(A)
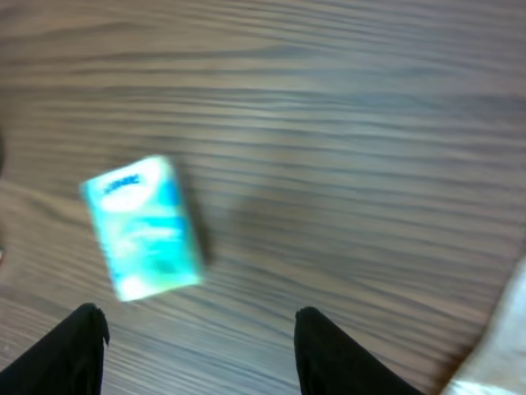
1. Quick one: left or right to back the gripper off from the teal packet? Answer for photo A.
right
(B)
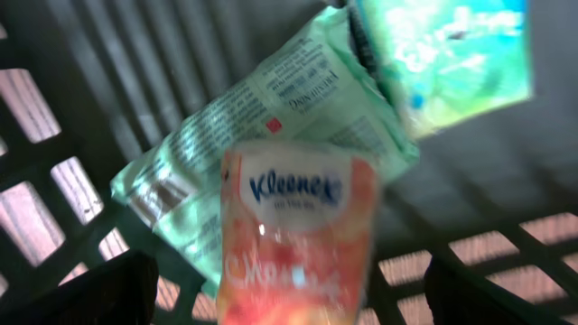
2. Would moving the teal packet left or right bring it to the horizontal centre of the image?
left
